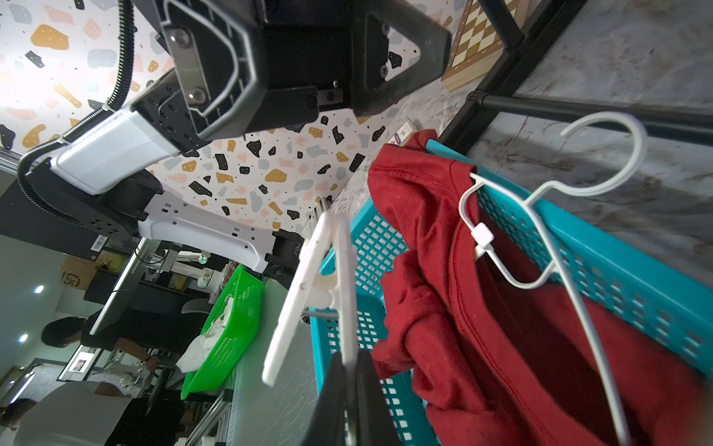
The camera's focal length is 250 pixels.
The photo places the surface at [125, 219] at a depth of 362 mm.
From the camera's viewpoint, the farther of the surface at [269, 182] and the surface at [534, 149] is the surface at [269, 182].
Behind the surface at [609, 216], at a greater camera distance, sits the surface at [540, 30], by 117 mm.
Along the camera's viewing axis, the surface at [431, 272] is 227 mm out.
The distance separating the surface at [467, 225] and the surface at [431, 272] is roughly 50 mm.
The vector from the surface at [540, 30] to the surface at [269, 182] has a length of 652 mm.
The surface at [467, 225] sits 214 mm from the camera.
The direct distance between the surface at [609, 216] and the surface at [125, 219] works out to 576 mm.
